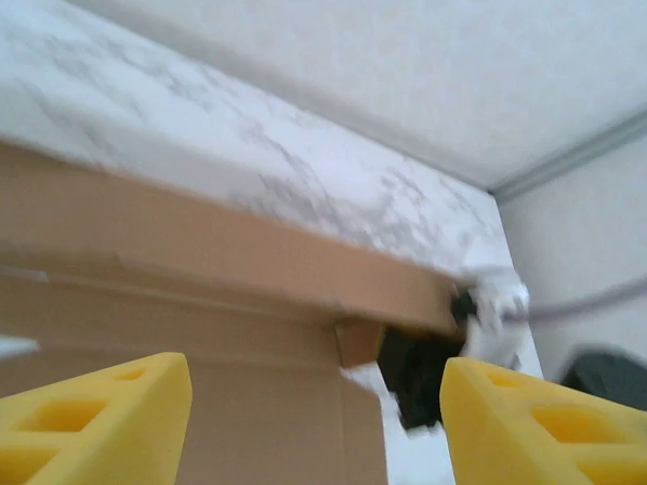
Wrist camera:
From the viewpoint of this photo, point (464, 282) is 299 millimetres away.
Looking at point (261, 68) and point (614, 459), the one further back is point (261, 68).
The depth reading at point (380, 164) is 624 millimetres.
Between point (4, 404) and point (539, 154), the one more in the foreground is point (4, 404).
